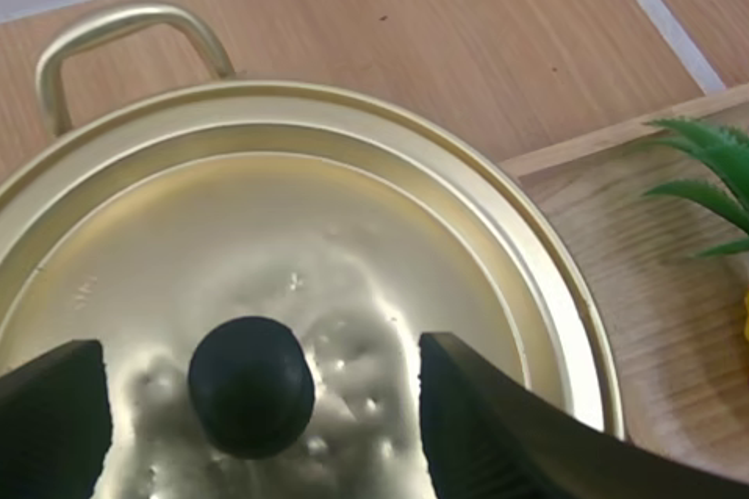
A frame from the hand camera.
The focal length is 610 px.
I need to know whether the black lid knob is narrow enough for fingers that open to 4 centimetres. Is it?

Yes

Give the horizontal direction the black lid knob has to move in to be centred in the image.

right

